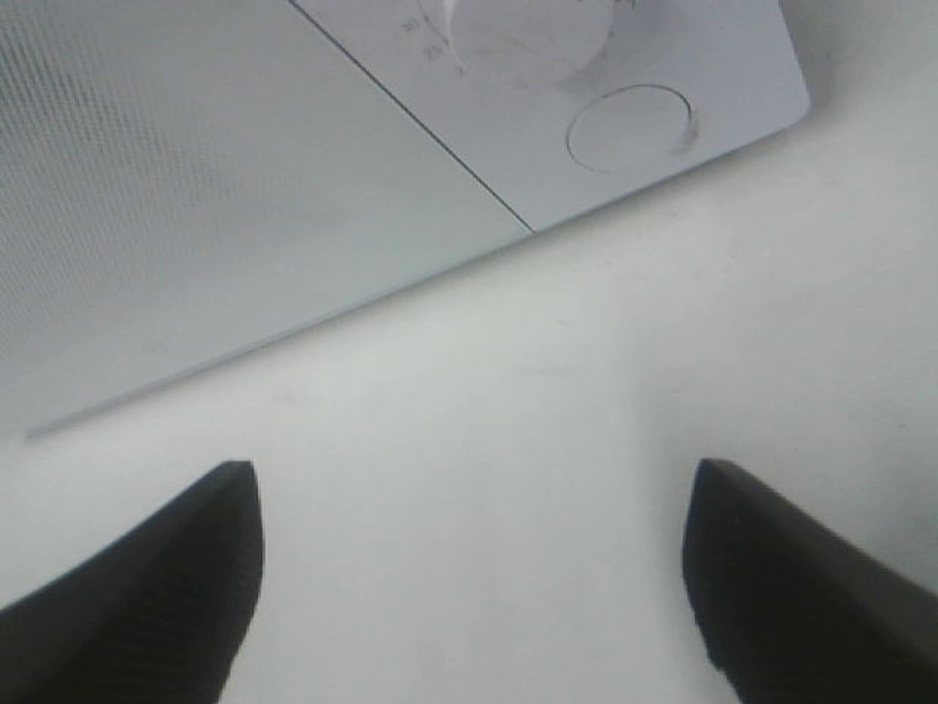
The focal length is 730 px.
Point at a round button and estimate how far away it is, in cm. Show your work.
Pixel: (628, 129)
Opposite edges: (567, 147), (690, 107)
Size in the image = sqrt((690 - 567)**2 + (147 - 107)**2) = 129 px
True size ~ 3.5 cm
Depth = focal length * true size / size in the image = 730 * 3.5 / 129 = 19.8 cm
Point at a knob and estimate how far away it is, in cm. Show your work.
Pixel: (528, 38)
Opposite edges: (450, 44), (606, 44)
Size in the image = 606 - 450 = 156 px
True size ~ 3.5 cm
Depth = focal length * true size / size in the image = 730 * 3.5 / 156 = 16.4 cm
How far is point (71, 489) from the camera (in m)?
0.409
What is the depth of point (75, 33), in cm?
16.8
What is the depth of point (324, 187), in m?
0.220
